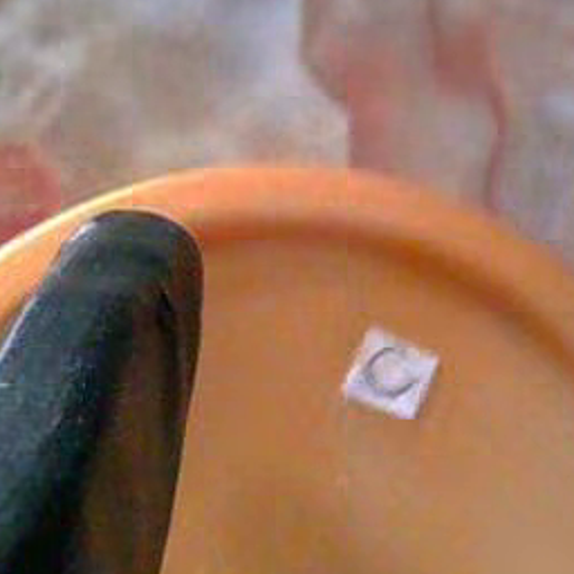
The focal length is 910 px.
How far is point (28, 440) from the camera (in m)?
0.061
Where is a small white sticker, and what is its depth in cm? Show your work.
Location: (393, 373)
Edge pixels: (354, 360), (426, 390)
Size in the image = √((426 − 354)² + (390 − 360)²) = 78 px
Actual size ≈ 1.2 cm
Depth = focal length × actual size / size in the image = 910 × 1.2 / 78 = 14.0 cm
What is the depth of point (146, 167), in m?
0.202
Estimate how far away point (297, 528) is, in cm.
12.8
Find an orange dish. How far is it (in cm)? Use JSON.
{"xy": [415, 541], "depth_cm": 13.1}
